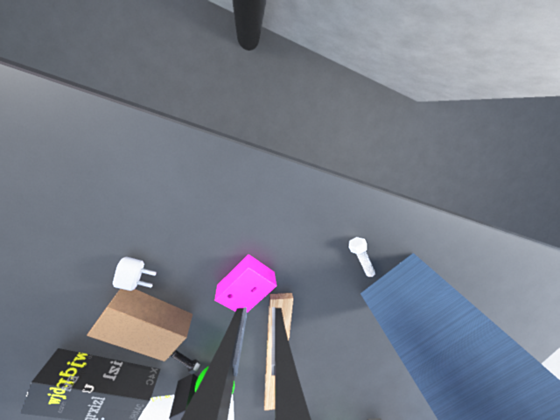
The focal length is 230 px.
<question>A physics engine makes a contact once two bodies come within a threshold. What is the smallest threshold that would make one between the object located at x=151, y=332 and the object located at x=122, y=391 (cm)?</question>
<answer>7.5 centimeters</answer>
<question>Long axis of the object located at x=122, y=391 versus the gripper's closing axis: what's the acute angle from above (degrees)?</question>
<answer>31 degrees</answer>
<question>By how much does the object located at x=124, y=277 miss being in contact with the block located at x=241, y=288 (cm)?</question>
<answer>7.4 centimeters</answer>
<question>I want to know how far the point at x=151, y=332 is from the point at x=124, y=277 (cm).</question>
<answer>7.5 centimeters</answer>
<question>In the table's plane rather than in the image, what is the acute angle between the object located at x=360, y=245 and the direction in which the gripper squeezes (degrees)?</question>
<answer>60 degrees</answer>
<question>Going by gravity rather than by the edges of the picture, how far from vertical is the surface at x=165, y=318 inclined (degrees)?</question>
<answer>0 degrees</answer>
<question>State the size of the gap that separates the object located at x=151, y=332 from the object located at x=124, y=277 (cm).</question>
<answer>0.7 centimeters</answer>
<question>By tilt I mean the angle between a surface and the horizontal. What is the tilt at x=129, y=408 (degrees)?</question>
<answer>0 degrees</answer>
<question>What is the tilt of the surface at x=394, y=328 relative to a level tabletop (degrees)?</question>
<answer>90 degrees</answer>
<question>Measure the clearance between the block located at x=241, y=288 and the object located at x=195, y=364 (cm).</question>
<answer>12.7 centimeters</answer>
